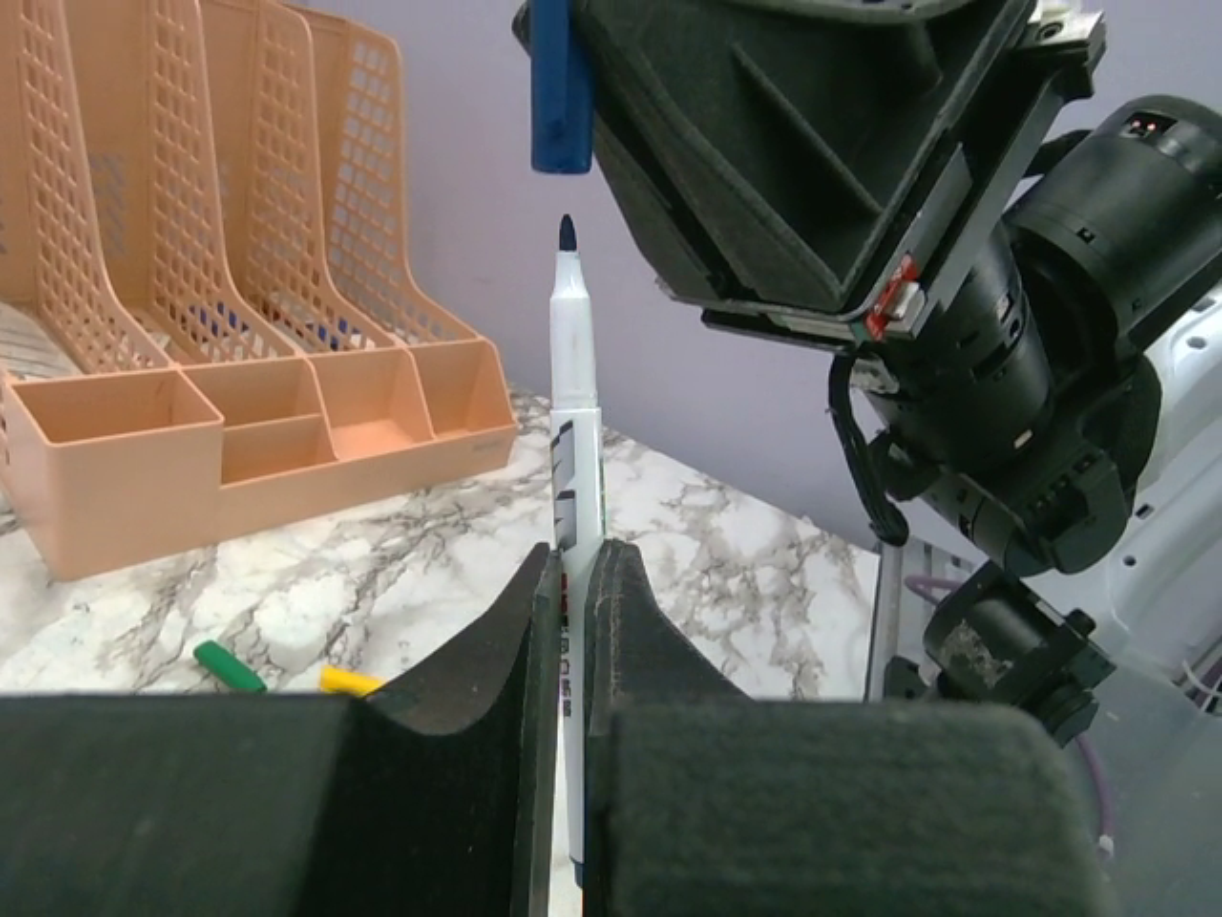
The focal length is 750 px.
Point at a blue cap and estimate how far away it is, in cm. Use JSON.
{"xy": [562, 85], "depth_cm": 12.7}
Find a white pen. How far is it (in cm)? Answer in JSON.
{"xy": [579, 514], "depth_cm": 14.1}
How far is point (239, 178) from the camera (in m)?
0.65
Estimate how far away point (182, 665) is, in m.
0.38
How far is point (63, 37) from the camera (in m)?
0.45
